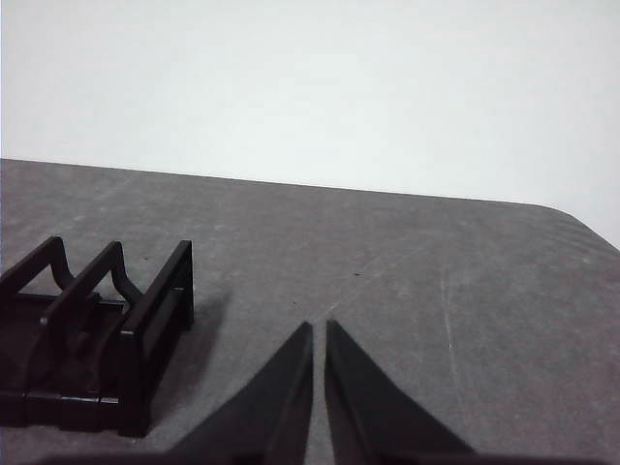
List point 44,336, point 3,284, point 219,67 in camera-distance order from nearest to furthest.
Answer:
point 44,336 < point 3,284 < point 219,67

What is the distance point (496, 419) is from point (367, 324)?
0.128m

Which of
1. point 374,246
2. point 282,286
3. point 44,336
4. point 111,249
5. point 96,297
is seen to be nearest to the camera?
point 44,336

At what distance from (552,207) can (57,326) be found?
0.747 m

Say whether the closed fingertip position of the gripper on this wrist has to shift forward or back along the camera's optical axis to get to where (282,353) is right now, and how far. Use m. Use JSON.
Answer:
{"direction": "back", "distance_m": 0.023}

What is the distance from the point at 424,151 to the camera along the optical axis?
713 millimetres

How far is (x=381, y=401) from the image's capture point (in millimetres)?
79

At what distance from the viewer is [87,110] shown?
0.696 meters

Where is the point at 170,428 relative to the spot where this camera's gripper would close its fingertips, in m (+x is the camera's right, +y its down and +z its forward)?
(-0.093, 0.094, 0.151)

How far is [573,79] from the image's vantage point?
0.665 metres

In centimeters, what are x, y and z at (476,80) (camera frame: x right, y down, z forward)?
(24.1, -22.9, 66.9)

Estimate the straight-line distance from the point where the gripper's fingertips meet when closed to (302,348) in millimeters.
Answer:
21

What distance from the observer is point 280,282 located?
44.5cm

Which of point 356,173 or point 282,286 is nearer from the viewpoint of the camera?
point 282,286

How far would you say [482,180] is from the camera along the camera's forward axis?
731mm

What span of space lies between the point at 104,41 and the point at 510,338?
2.208ft

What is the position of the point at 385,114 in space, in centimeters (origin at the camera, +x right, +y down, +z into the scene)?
(10.6, -18.4, 69.0)

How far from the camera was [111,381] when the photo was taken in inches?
10.83

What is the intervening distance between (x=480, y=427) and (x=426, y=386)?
46 millimetres

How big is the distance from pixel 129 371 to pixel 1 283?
4.02 inches

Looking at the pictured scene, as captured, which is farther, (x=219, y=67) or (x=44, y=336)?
(x=219, y=67)

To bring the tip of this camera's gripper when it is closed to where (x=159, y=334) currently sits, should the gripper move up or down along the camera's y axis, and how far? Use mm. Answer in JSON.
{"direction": "down", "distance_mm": 40}

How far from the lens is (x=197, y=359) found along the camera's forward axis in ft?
1.089

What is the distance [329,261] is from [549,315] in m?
0.231

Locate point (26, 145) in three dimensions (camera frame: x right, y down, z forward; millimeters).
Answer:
(-477, -140, 719)

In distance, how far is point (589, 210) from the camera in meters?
0.749
